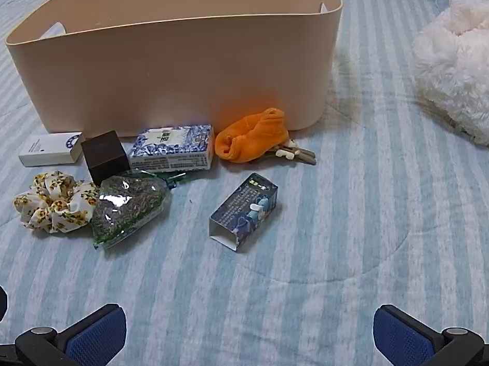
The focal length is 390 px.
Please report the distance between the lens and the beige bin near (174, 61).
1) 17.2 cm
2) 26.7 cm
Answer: 2) 26.7 cm
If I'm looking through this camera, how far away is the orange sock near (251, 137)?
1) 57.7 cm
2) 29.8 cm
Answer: 2) 29.8 cm
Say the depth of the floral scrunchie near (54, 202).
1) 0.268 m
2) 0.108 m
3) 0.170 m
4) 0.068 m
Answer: 1) 0.268 m
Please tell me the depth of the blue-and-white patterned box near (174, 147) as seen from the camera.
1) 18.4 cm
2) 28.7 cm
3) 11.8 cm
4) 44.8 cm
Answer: 2) 28.7 cm
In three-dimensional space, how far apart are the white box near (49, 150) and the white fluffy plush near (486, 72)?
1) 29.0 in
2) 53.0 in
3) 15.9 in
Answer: 3) 15.9 in
